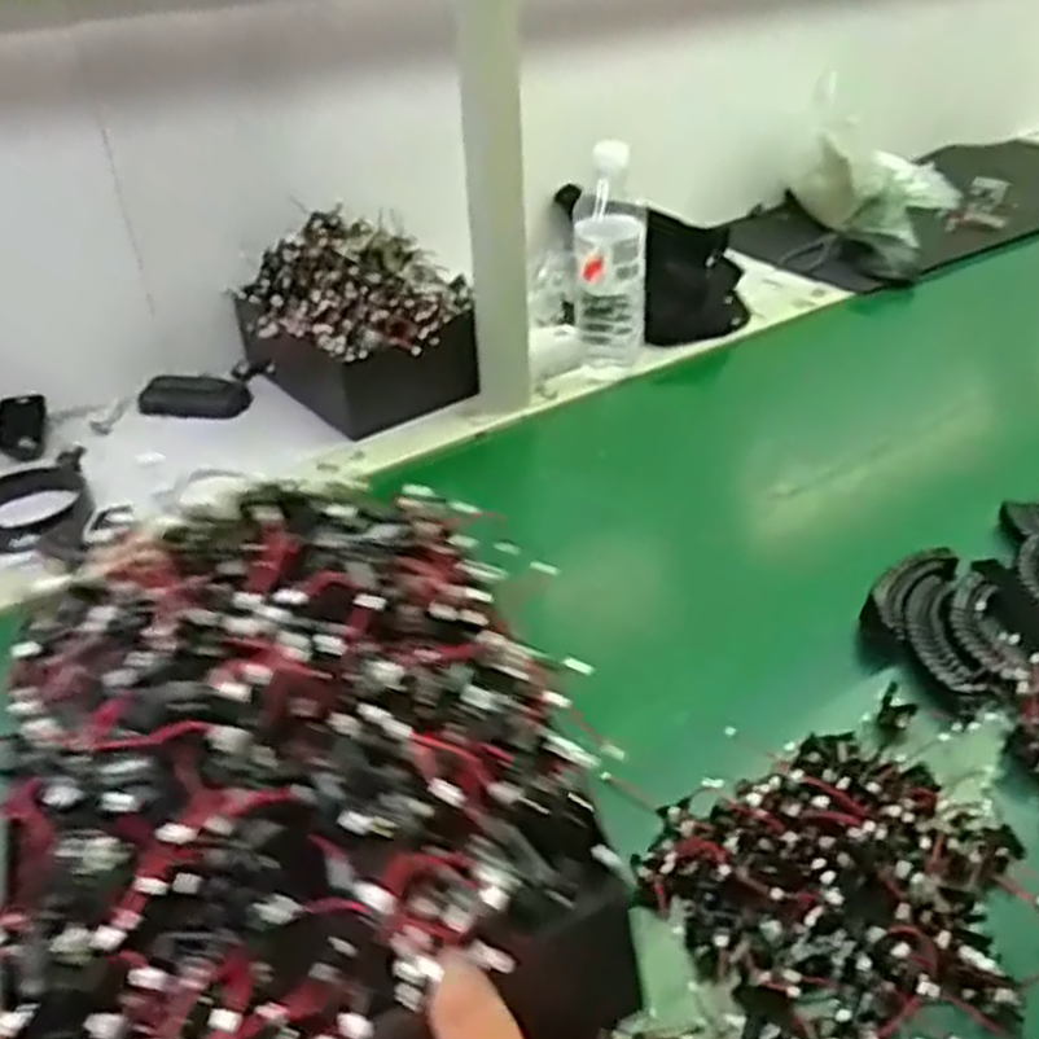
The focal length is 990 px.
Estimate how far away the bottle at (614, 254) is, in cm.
98.5
